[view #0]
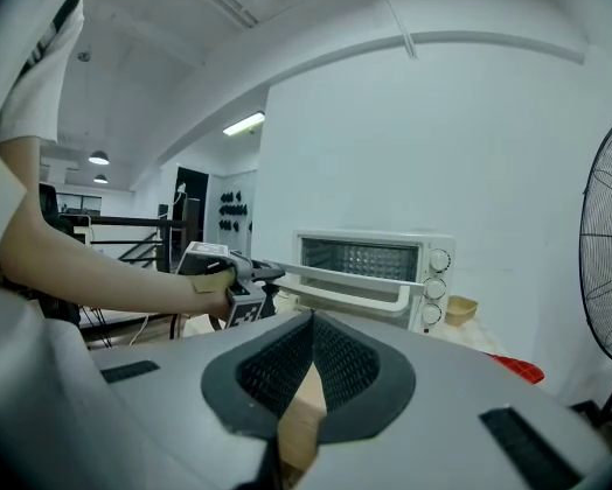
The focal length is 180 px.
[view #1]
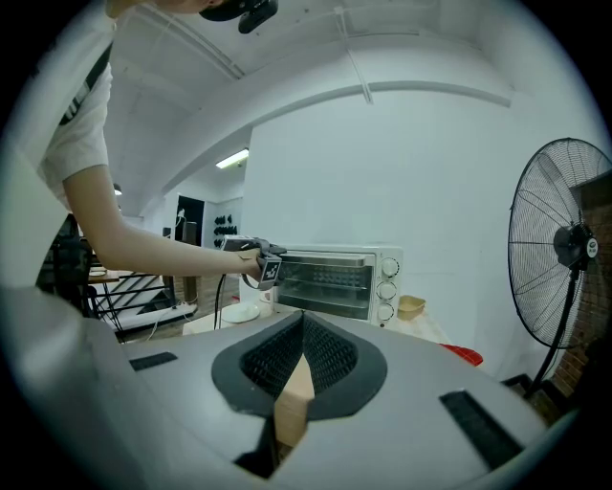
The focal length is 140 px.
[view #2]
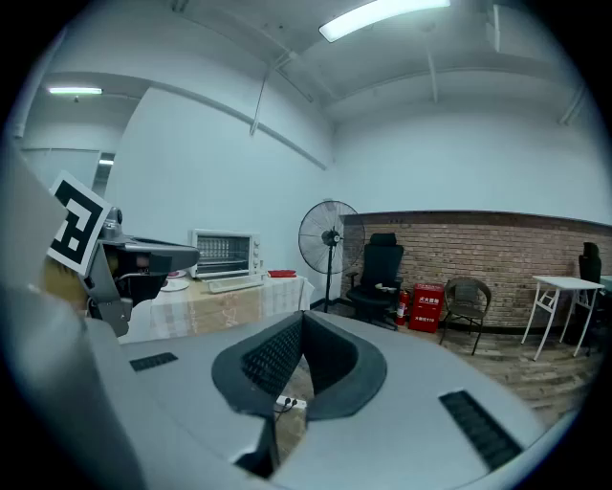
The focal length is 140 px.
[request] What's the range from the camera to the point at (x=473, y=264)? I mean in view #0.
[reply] 527 mm or so.
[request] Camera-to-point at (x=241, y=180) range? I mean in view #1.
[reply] The point at (x=241, y=180) sits about 3597 mm away.
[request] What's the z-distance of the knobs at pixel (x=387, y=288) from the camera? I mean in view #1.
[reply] About 342 mm.
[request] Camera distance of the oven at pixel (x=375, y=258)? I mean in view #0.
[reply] About 626 mm.
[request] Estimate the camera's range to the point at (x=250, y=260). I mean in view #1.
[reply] Approximately 287 mm.
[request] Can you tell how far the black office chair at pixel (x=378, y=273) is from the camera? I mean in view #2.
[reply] It's 1674 mm away.
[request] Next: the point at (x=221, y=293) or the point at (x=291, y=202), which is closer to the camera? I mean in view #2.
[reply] Pretty sure it's the point at (x=221, y=293).
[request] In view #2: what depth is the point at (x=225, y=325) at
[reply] The point at (x=225, y=325) sits about 514 mm away.
